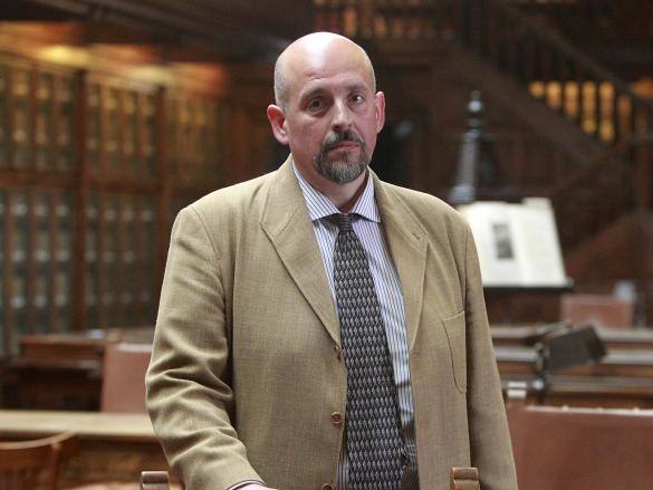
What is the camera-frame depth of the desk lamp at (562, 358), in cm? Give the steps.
Edges: (533, 390), (604, 341)
True span across the view ≈ 29.5 cm
Span in pixels = √((604 - 533)² + (390 - 341)²) = 86 px
Focal length ≈ 2950 px
Distance = focal length · true span / span in pixels = 2950 · 29.5 / 86 = 1011.9 cm
